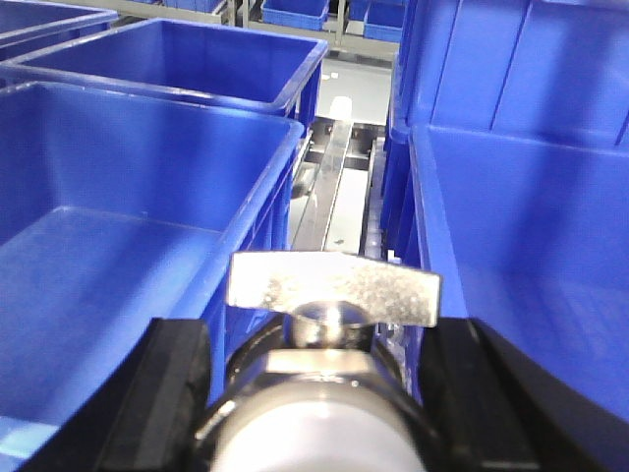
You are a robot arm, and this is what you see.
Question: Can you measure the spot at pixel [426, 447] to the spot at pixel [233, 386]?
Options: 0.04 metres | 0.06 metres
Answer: 0.04 metres

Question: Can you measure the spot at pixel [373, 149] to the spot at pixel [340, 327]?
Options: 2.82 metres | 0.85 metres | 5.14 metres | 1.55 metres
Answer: 0.85 metres

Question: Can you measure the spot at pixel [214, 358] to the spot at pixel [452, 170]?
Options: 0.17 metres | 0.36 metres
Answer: 0.36 metres

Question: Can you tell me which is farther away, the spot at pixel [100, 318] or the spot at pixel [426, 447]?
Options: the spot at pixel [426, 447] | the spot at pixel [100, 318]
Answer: the spot at pixel [100, 318]

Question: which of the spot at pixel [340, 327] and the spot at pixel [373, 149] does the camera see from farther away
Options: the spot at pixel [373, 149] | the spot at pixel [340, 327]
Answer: the spot at pixel [373, 149]

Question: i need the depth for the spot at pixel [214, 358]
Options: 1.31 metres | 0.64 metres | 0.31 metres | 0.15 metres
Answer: 0.31 metres

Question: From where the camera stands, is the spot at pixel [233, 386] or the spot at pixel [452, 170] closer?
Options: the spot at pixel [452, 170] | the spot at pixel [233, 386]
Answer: the spot at pixel [233, 386]

